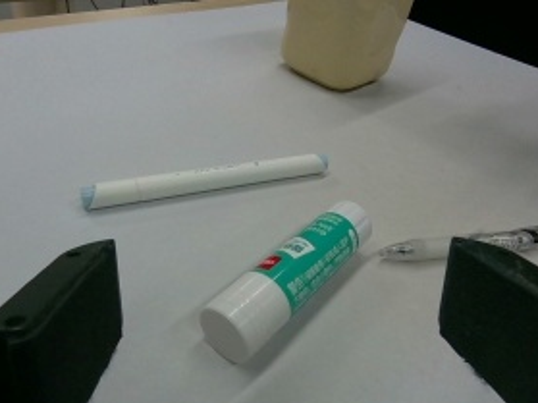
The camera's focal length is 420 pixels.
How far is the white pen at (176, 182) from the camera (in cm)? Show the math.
Physical span ≈ 14.5 cm
Opposite edges: (81, 198), (327, 159)
Span in the image = √((327 - 81)² + (198 - 159)²) = 249 px
Depth = focal length · physical span / span in the image = 420 · 14.5 / 249 = 24.5 cm
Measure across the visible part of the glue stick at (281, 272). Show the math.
Physical span ≈ 2.4 cm
Opposite edges: (267, 257), (307, 299)
Span in the image = √((307 - 267)² + (299 - 257)²) = 58 px
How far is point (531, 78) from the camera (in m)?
0.46
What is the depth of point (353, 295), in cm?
19.8
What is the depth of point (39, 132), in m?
0.27
